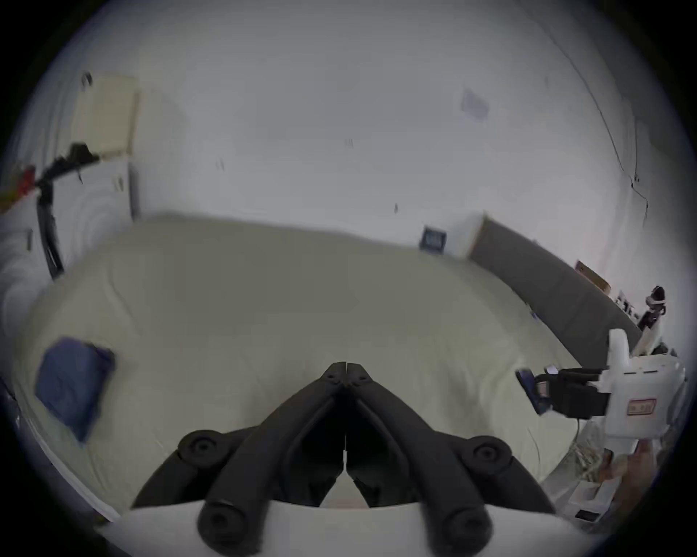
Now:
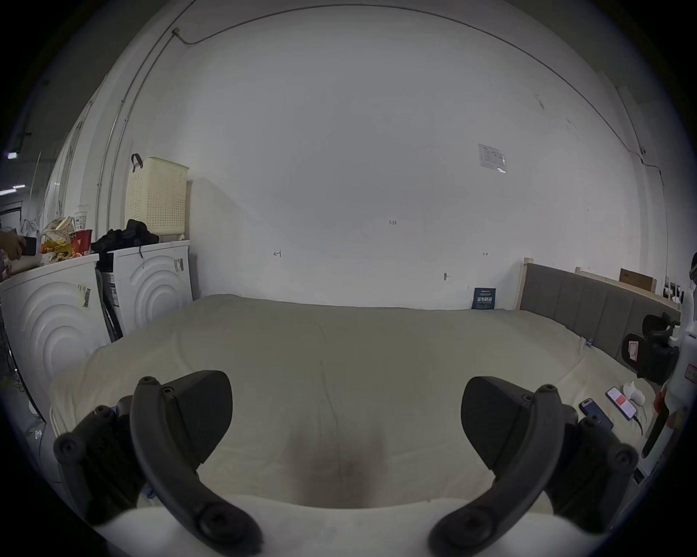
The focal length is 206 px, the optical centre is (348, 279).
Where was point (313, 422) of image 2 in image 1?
[221, 342]
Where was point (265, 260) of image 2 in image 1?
[206, 171]
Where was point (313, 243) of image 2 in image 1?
[258, 154]
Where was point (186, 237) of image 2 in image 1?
[128, 152]
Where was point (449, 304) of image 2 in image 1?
[396, 237]
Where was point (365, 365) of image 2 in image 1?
[288, 283]
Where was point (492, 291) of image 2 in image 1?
[443, 234]
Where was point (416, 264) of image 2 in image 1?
[367, 189]
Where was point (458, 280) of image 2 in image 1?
[408, 215]
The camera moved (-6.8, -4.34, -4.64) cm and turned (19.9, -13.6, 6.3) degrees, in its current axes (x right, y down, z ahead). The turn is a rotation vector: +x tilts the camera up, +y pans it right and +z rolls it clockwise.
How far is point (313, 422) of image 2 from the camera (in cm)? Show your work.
Same point in image 1: (221, 342)
Lens distortion: too large to triangulate
Depth ~ 34.7 cm
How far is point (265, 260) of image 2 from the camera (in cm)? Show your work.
Same point in image 1: (206, 171)
Lens distortion: too large to triangulate
Depth ~ 114.6 cm
